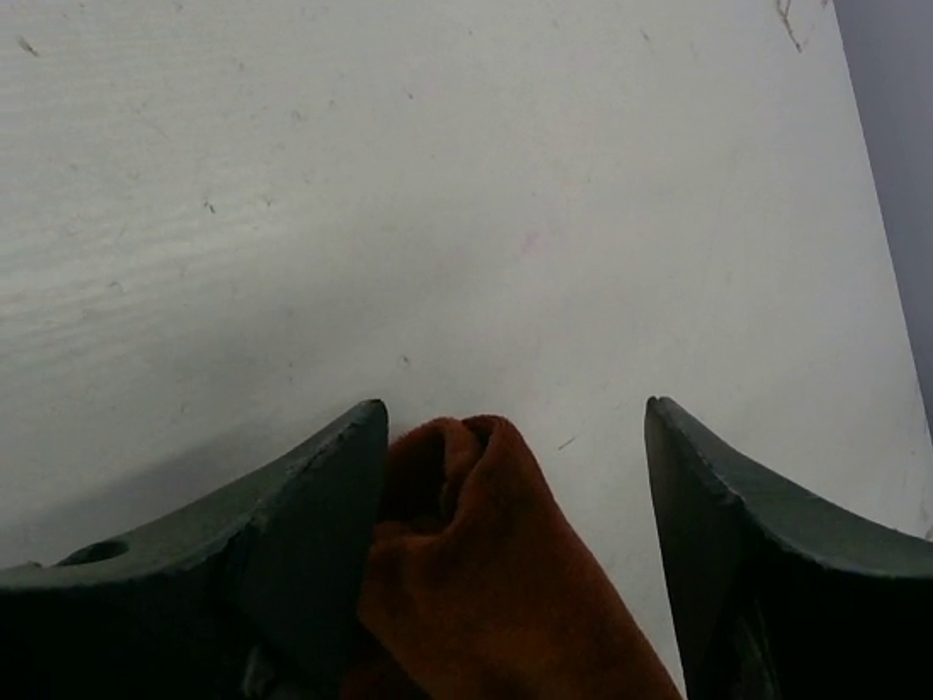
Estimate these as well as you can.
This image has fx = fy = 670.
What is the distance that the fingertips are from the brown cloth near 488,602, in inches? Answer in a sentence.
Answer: The brown cloth near 488,602 is located 2.5 in from the end effector's fingertips.
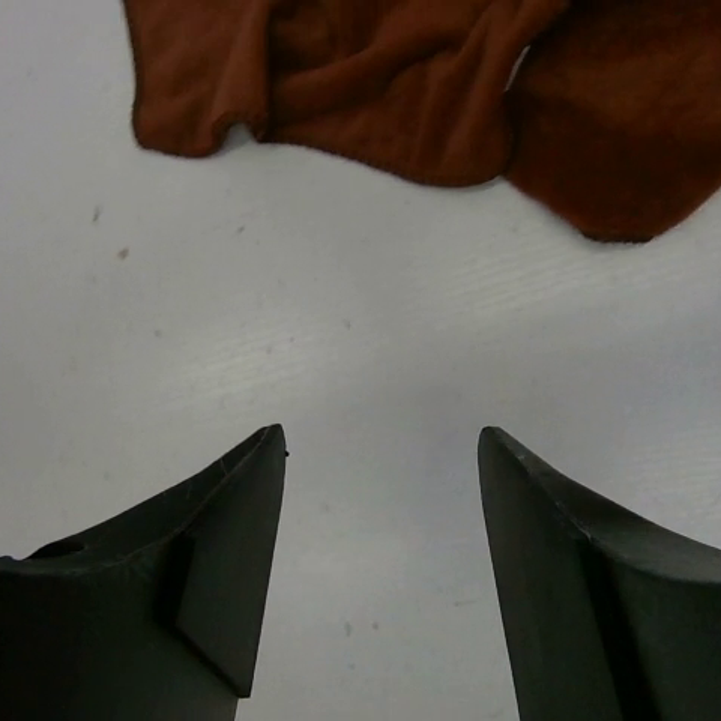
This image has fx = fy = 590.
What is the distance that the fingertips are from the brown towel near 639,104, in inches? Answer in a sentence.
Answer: The brown towel near 639,104 is located 7.3 in from the end effector's fingertips.
